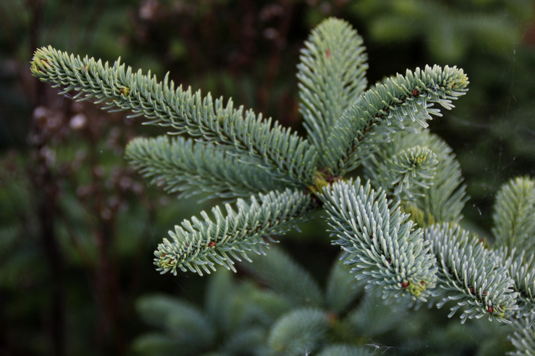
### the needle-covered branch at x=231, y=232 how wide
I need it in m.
0.026m

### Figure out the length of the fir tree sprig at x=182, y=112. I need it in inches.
5.6in

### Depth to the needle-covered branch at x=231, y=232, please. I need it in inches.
10.1in

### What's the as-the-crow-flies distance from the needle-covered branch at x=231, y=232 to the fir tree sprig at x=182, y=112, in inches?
2.4in

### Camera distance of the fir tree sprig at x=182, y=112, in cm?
26.7cm

